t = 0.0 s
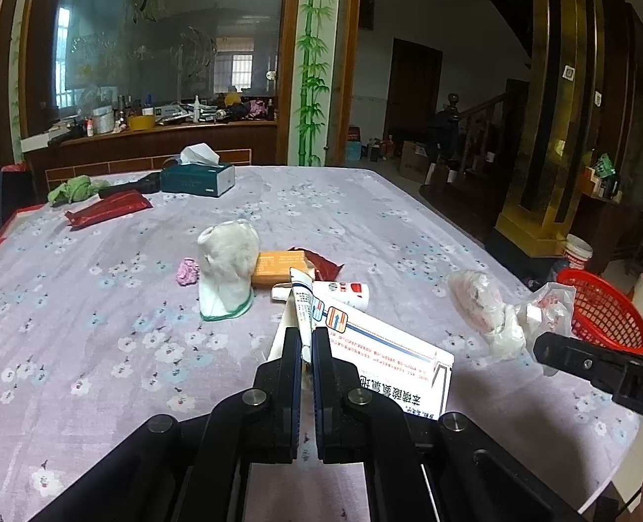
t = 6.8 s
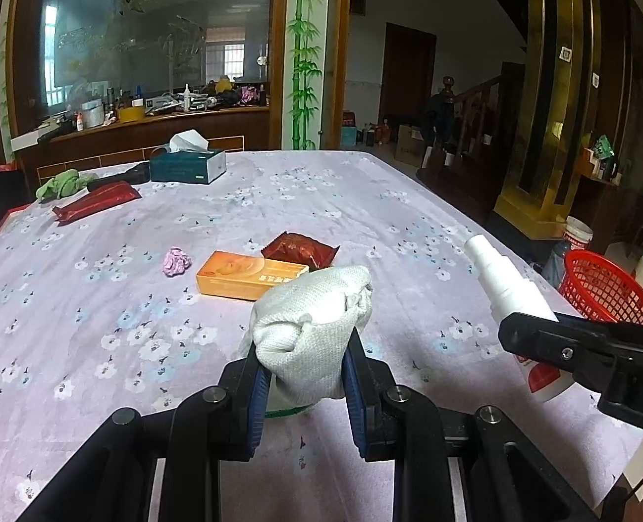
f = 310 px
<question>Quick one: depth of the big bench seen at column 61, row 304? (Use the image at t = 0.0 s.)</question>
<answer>26.0 centimetres</answer>
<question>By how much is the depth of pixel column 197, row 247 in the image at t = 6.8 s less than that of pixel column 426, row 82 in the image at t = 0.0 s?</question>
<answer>394.5 centimetres</answer>
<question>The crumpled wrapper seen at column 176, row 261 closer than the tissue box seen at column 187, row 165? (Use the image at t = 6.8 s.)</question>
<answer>Yes</answer>
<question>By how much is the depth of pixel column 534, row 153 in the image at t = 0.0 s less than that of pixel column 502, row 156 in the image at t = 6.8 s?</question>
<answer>98.0 centimetres</answer>
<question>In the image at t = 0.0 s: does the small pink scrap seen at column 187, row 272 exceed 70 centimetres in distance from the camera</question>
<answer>No</answer>
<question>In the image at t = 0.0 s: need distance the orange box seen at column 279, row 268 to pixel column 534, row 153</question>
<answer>216.5 centimetres</answer>
